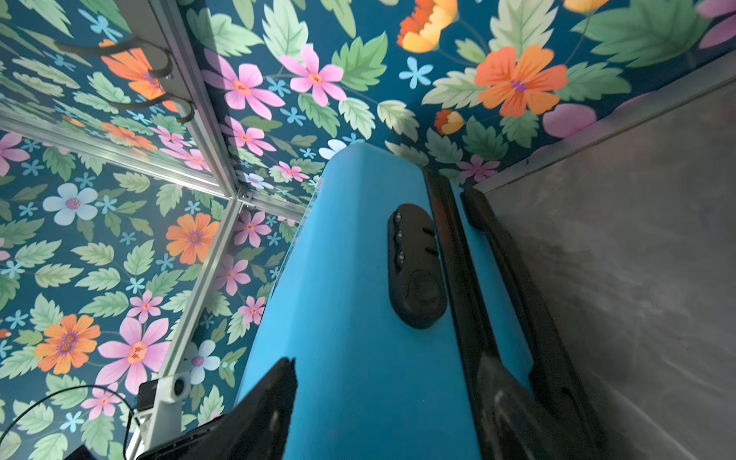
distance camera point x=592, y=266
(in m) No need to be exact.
0.20 m from the camera.
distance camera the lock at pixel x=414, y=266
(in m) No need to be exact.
0.16 m from the camera.
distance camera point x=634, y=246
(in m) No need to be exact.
0.18 m from the camera.
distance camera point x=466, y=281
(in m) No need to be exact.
0.18 m from the camera.
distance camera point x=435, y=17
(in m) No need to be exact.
0.21 m from the camera.
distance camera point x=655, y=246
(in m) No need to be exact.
0.17 m from the camera.
